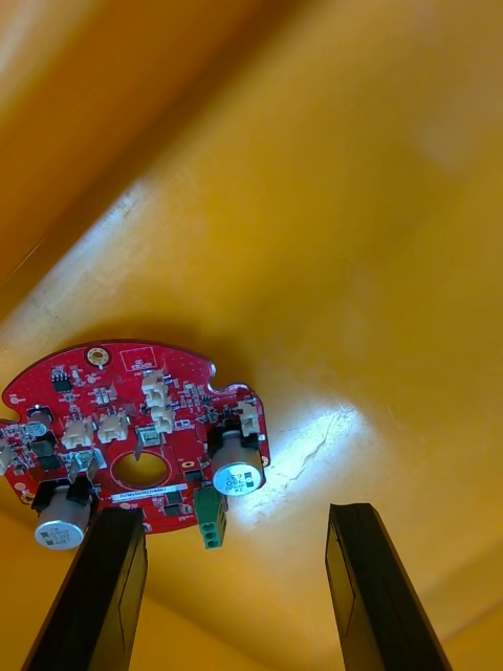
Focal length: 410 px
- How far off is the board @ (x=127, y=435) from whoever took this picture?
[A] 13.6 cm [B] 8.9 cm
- A
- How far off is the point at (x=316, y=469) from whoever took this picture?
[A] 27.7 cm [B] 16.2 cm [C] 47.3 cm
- B
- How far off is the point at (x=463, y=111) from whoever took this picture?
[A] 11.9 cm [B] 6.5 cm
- A
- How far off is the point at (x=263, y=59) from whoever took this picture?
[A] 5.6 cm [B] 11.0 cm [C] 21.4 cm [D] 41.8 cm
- B
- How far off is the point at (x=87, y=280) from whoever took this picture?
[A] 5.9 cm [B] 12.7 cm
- B
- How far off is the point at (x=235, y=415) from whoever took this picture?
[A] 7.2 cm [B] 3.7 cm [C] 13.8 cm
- C
